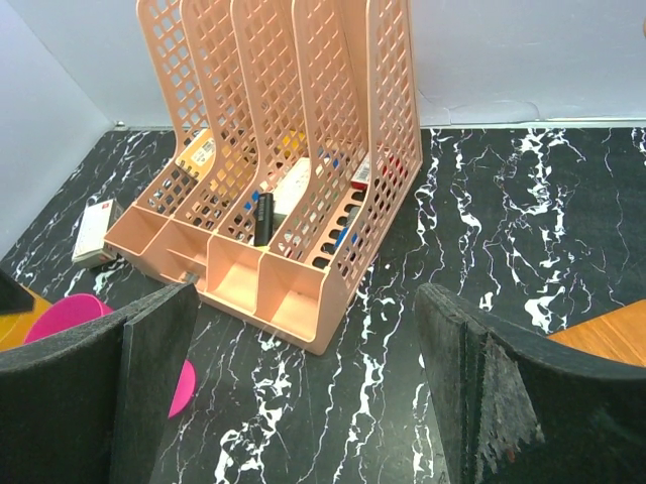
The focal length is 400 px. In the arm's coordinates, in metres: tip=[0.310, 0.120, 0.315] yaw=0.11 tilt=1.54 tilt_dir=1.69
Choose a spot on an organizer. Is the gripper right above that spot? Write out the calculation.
Organizer: pixel (273, 83)
Where the gripper would land: (397, 446)
Error right in the image: about -0.086 m
Error up in the image: about 0.388 m
Image right, in the arm's axes = (cos(yaw), sin(yaw)) = (cos(0.11), sin(0.11)) = (0.994, 0.110)
Image up, in the arm's axes = (-sin(yaw), cos(yaw)) = (-0.110, 0.994)
Move = error right * image right + error up * image up = -0.086 * (0.994, 0.110) + 0.388 * (-0.110, 0.994) = (-0.128, 0.376) m
Target = tip + move = (0.310, 0.120) + (-0.128, 0.376) = (0.182, 0.496) m
Length of the move = sqrt((-0.128)^2 + 0.376^2) = 0.397 m
Lined up (within 0.02 m)? 0.397 >= 0.02, so no
